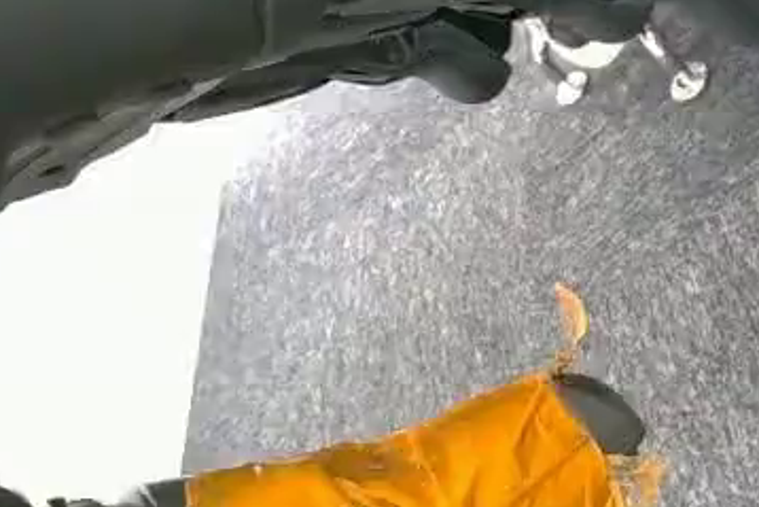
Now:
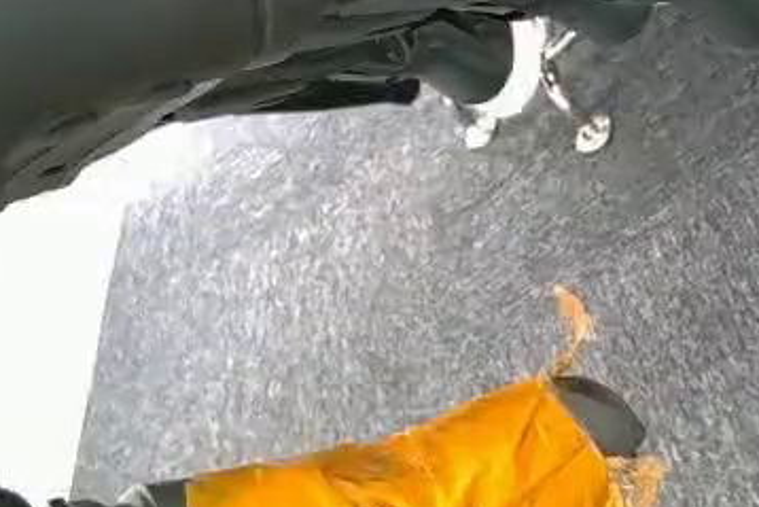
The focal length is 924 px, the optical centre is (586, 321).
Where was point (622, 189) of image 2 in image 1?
[721, 136]
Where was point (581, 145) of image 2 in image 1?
[677, 94]
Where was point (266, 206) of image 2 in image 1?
[358, 176]
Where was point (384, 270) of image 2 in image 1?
[478, 232]
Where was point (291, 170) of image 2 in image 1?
[382, 139]
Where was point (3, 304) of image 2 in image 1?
[113, 282]
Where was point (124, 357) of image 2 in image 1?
[227, 330]
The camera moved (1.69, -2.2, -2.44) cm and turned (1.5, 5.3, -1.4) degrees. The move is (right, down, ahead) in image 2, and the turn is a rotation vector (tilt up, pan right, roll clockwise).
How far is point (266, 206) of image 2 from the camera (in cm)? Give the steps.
Same point in image 1: (358, 176)
Lens distortion: small
With the camera's turn undone = (358, 176) rotated by (-1.5, -5.3, 1.4) degrees = (269, 190)
Disparity in y = 190 - 206 = -16 px
Pixels from centre = 190 - 321 = -131 px
Depth = (focal length * move down - pixels from centre * move ahead) / disparity = (924 * (-2.2) - (-131) * (-2.44)) / (-16) = (-2032.8 - 319.64) / (-16) = -2352.44 / (-16) = 147.0 cm
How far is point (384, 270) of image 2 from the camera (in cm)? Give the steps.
Same point in image 1: (478, 232)
Lens distortion: small
With the camera's turn undone = (478, 232) rotated by (-1.5, -5.3, 1.4) degrees = (392, 252)
Disparity in y = 252 - 270 = -18 px
Pixels from centre = 252 - 321 = -69 px
Depth = (focal length * move down - pixels from centre * move ahead) / disparity = (924 * (-2.2) - (-69) * (-2.44)) / (-18) = (-2032.8 - 168.36) / (-18) = -2201.16 / (-18) = 122.3 cm
